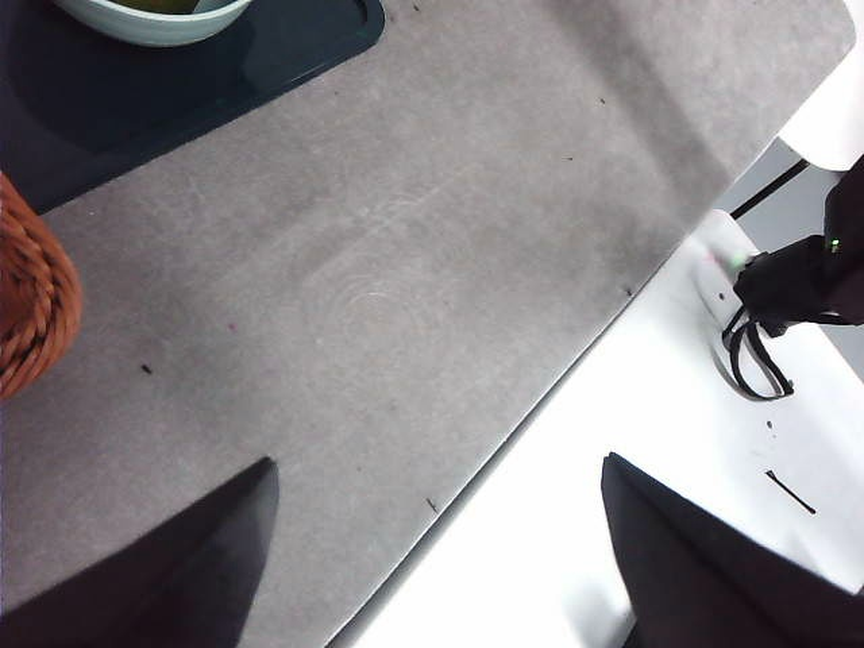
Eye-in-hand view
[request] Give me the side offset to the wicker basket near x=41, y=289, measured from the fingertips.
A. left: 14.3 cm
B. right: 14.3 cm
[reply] A
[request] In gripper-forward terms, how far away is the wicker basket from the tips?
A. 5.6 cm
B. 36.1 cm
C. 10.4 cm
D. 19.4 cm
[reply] C
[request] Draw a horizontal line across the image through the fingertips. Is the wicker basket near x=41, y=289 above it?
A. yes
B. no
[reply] A
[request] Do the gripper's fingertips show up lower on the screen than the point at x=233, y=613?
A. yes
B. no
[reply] B
